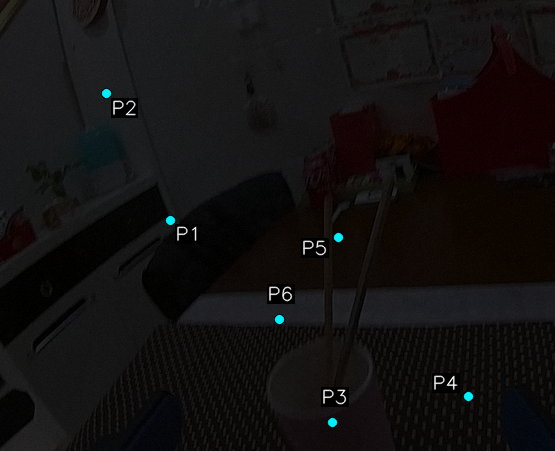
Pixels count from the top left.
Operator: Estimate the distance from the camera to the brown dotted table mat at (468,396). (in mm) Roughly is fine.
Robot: about 311 millimeters
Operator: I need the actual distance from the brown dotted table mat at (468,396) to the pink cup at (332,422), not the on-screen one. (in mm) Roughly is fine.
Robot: about 165 millimeters
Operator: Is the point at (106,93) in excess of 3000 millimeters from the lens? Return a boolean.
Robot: false
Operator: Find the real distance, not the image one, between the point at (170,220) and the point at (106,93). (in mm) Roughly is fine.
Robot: about 611 millimeters
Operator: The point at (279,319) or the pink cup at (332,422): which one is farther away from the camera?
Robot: the point at (279,319)
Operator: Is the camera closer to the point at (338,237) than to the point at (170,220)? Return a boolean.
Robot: true
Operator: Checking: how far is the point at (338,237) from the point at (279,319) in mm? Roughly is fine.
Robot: about 268 millimeters
